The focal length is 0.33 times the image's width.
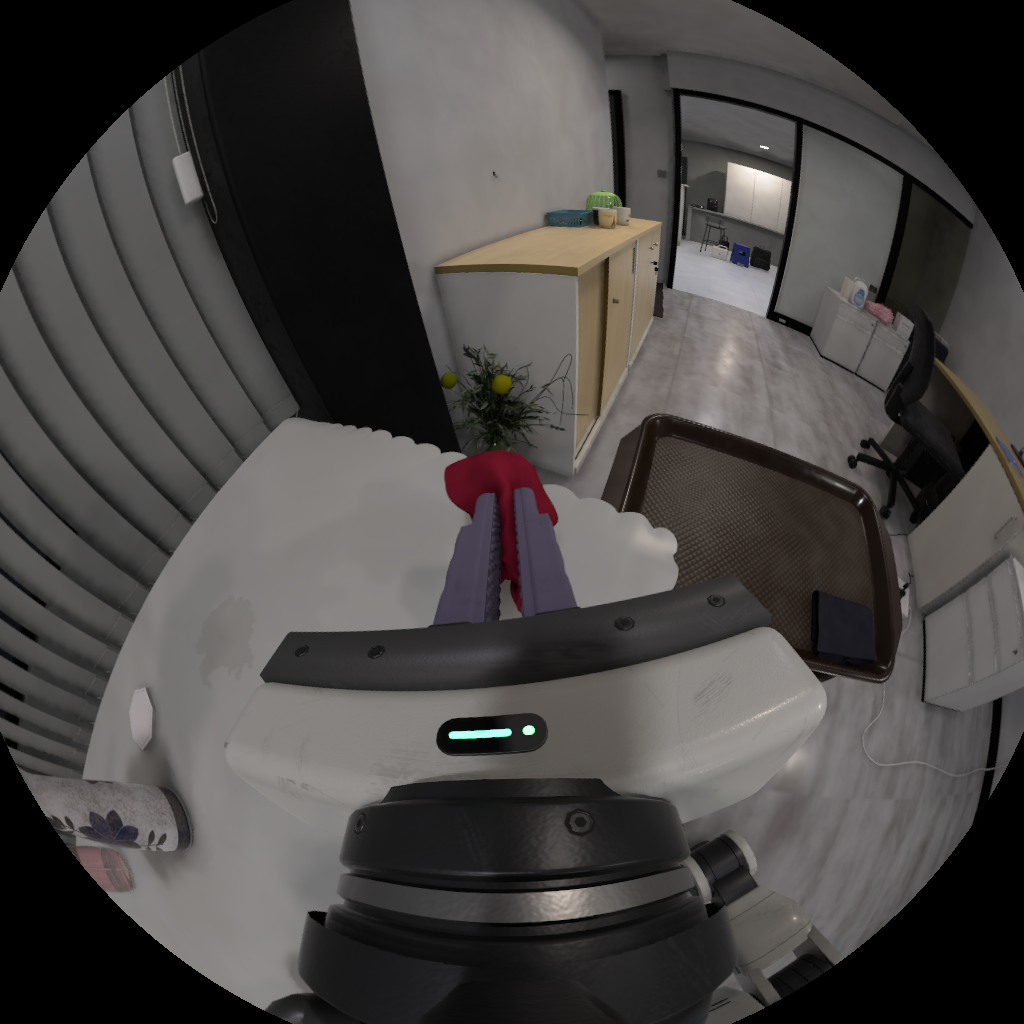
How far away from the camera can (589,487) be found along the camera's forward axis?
1.235 metres

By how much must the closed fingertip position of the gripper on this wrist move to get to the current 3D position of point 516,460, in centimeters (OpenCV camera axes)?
(0.6, -3.2, 1.3)

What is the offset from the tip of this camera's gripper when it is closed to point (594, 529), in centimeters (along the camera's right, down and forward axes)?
(7.6, 1.7, 8.2)

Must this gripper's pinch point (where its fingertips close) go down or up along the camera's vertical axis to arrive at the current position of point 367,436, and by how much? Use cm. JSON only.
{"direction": "up", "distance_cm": 9.8}

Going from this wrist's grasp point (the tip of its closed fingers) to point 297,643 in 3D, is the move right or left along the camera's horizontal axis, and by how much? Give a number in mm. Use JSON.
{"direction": "left", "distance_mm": 57}

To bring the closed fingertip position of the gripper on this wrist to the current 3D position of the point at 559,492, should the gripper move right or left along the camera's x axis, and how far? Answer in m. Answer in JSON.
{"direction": "right", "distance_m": 0.048}

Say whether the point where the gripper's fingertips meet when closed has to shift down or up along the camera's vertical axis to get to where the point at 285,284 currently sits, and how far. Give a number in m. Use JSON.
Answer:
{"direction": "up", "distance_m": 0.332}

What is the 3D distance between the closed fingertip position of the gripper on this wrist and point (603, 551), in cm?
11.1

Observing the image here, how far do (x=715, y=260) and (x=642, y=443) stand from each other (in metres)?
6.047

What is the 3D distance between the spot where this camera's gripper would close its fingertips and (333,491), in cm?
25.4

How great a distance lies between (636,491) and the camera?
37.1 centimetres

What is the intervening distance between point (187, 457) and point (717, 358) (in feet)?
8.189

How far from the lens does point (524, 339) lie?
880 millimetres

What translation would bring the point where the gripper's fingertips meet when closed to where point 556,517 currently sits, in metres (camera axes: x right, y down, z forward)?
(0.035, 0.006, 0.031)

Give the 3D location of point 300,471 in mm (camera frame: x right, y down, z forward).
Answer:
(-283, -54, 386)

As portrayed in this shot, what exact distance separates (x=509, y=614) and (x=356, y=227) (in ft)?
2.056

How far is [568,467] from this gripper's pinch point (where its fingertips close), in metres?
1.061

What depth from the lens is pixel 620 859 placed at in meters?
0.023

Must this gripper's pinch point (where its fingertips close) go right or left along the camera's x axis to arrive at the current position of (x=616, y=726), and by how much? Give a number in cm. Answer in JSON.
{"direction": "right", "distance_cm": 2.0}

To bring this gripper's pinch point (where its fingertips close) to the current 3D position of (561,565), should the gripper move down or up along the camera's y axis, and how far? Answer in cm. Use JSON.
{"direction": "down", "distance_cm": 2.1}
